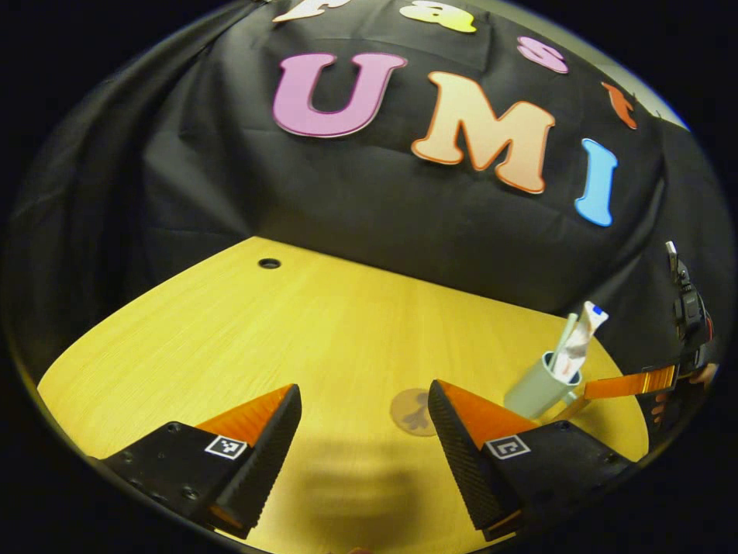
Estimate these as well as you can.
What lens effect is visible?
Strong fisheye distortion
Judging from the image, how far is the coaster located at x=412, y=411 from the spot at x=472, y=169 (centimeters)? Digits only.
55.6
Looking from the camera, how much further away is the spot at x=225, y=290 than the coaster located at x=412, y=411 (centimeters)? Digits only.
13.8
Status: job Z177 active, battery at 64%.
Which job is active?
Job Z177
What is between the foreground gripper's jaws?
The open jaws aren't holding anything.
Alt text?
Fisheye view of an open gripper over a yellow wooden table, with a cup of toothpaste at the right and colorful letters on a black cloth behind.
